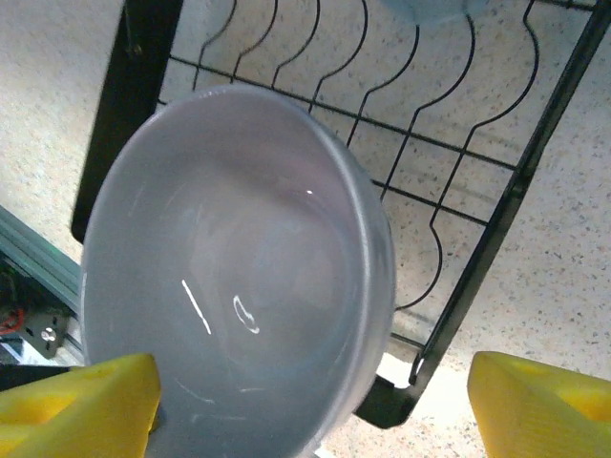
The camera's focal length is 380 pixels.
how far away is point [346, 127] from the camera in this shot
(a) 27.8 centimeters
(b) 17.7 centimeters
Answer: a
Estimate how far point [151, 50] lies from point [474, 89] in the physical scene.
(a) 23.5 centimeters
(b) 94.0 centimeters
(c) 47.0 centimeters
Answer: a
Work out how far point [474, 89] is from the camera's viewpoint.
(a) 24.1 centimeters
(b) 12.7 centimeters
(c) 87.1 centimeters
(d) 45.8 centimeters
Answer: a
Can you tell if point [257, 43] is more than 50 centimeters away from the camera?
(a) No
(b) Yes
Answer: a
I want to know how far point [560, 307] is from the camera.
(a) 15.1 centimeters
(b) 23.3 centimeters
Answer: b
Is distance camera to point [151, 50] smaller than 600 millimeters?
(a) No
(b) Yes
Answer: b
